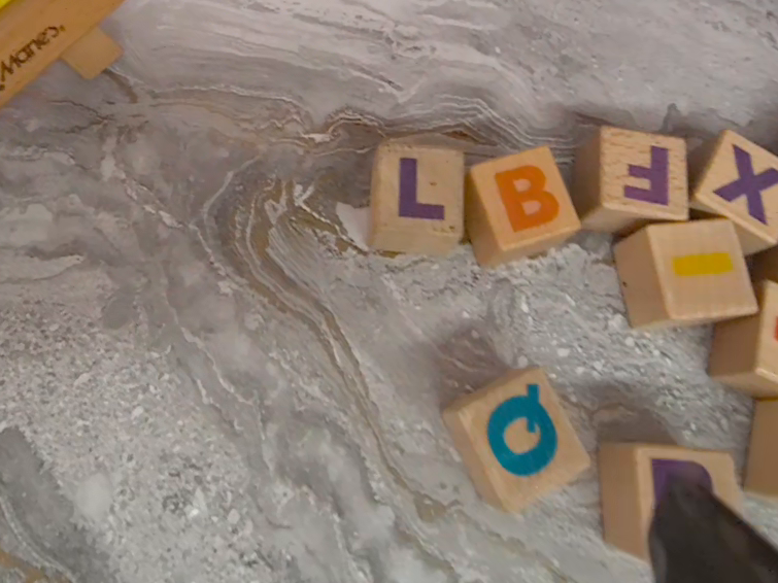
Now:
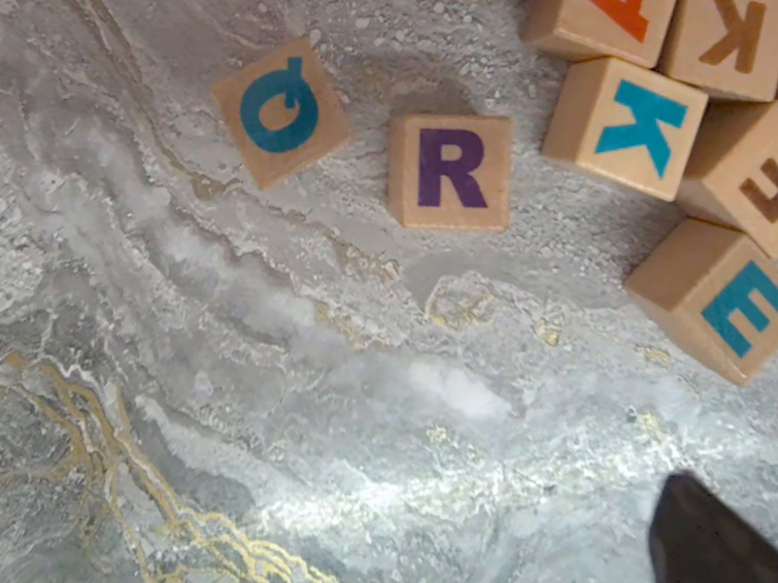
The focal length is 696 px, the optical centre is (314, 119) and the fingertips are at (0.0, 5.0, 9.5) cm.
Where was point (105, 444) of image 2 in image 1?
out of view
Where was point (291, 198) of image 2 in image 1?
[509, 524]
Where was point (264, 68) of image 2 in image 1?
[506, 393]
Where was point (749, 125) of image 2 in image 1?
out of view
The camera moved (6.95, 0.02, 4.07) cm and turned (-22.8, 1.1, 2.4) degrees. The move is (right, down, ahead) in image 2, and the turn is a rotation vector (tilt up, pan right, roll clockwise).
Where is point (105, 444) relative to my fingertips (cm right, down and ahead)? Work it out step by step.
In image 1: out of view, so can't triangulate
Depth ~ 21.6 cm
Right of the camera ~ -6.5 cm
Down from the camera ~ 9.5 cm
From the fingertips = (right, down, depth) - fingertips = (-6.5, 9.5, 21.6) - (0.0, 5.0, 9.5) = (-6.5, 4.5, 12.1) cm
Between the fingers? no
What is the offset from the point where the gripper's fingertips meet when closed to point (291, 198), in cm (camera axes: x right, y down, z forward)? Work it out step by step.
In image 1: (509, 524)
Lens distortion: small
Corrected for the turn = (509, 524) rotated by (22.8, -1.1, -2.4) degrees = (480, 202)
Parallax in x = 480 - 291 = 189 px
Pixels from centre = 480 - 314 = 166 px
Depth = (focal length * move right - pixels from centre * move ahead) / parallax = (696 * 6.95 - 166 * 4.07) / 189 = (4837.2 - 675.62) / 189 = 4161.58 / 189 = 22.0 cm
Right of the camera ~ -0.8 cm
Down from the camera ~ 2.3 cm
From the fingertips = (right, down, depth) - fingertips = (-0.8, 2.3, 22.0) - (0.0, 5.0, 9.5) = (-0.8, -2.7, 12.5) cm
Between the fingers? no
